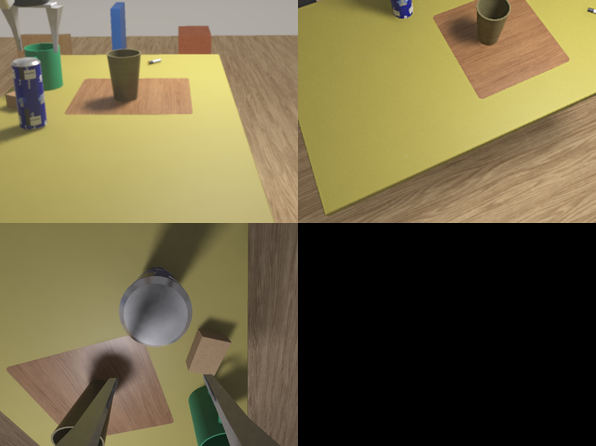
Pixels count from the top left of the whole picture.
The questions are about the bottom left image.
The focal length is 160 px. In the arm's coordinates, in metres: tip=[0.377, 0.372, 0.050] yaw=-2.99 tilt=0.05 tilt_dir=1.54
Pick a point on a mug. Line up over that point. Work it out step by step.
Mug: pixel (208, 427)
Spot straight below the gripper: (159, 320)
Offset right in the picture ≈ 0.074 m
Offset up in the picture ≈ -0.154 m
Picture right, in the arm's axes = (cos(yaw), sin(yaw)) = (cos(-2.99), sin(-2.99)) = (-0.989, -0.151)
Picture up, in the arm's axes = (-sin(yaw), cos(yaw)) = (0.151, -0.989)
Move = offset right × picture right + offset up × picture up = 0.074 × (-0.989, -0.151) + (-0.154) × (0.151, -0.989) = (-0.096, 0.141) m
Goal = tip + move = (0.377, 0.372) + (-0.096, 0.141) = (0.281, 0.513) m
Length of the move = √((-0.096)² + 0.141²) = 0.171 m
Lined up already (within 0.02 m)? 0.171 ≥ 0.02, so no
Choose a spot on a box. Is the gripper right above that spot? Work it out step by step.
Box: pixel (207, 352)
Spot straight below the gripper: (159, 320)
Offset right in the picture ≈ 0.074 m
Offset up in the picture ≈ -0.045 m
Picture right, in the arm's axes = (cos(yaw), sin(yaw)) = (cos(-2.99), sin(-2.99)) = (-0.989, -0.151)
Picture up, in the arm's axes = (-sin(yaw), cos(yaw)) = (0.151, -0.989)
Move = offset right × picture right + offset up × picture up = 0.074 × (-0.989, -0.151) + (-0.045) × (0.151, -0.989) = (-0.080, 0.033) m
Goal = tip + move = (0.377, 0.372) + (-0.080, 0.033) = (0.297, 0.405) m
Length of the move = √((-0.080)² + 0.033²) = 0.087 m
Lined up (within 0.02 m)? 0.087 ≥ 0.02, so no
